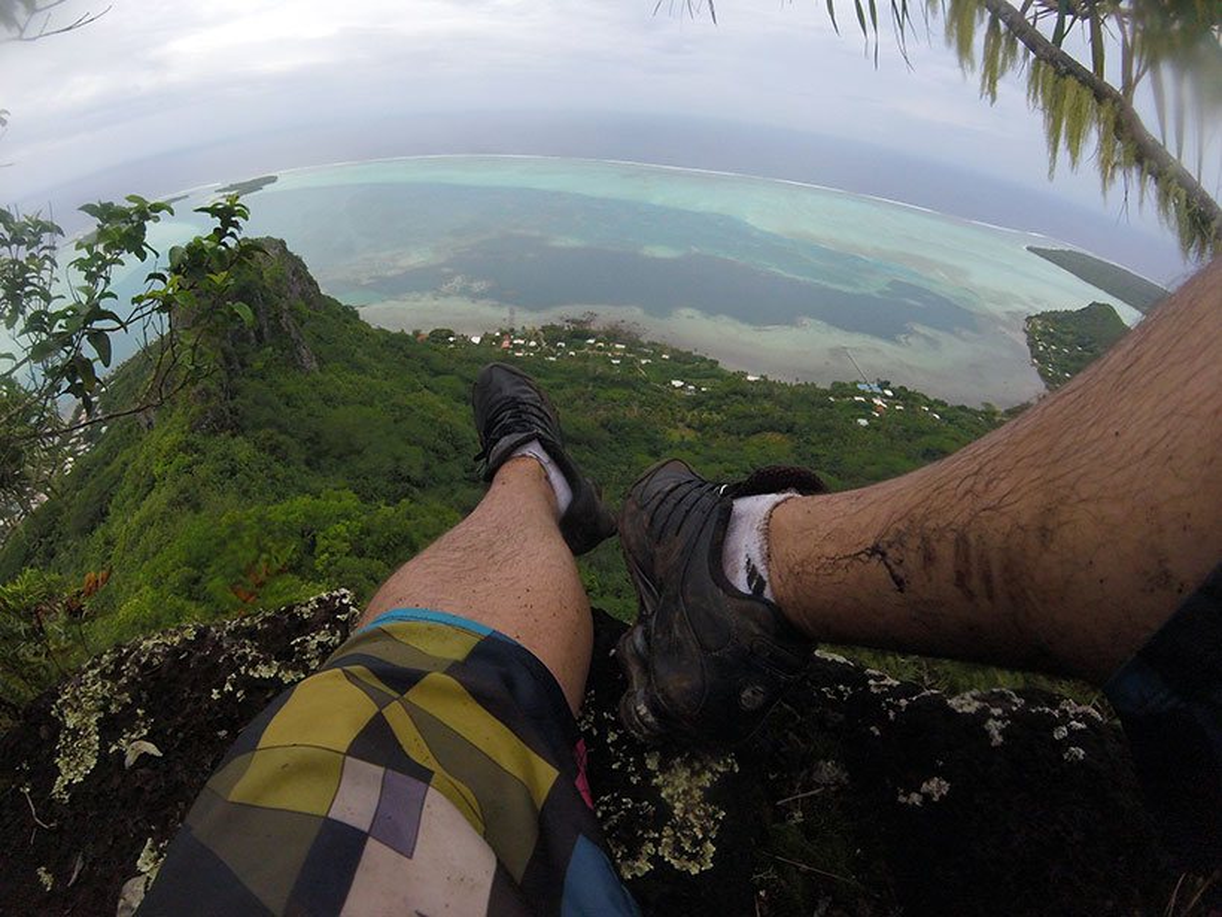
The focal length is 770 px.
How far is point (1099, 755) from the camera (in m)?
0.672
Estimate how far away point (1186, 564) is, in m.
0.412
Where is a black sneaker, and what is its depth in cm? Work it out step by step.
Location: (701, 612)
Edge pixels: (683, 462), (707, 743)
Size in pixels = √((707 - 683)² + (743 - 462)²) = 282 px
Real size ≈ 24.5 cm
Depth = focal length × real size / size in pixels = 770 × 24.5 / 282 = 66.9 cm
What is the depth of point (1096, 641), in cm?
45.1
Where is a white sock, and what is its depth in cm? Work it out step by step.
Location: (750, 543)
Edge pixels: (744, 591), (759, 494)
Size in pixels = √((759 - 744)² + (591 - 494)²) = 98 px
Real size ≈ 8.7 cm
Depth = focal length × real size / size in pixels = 770 × 8.7 / 98 = 68.4 cm
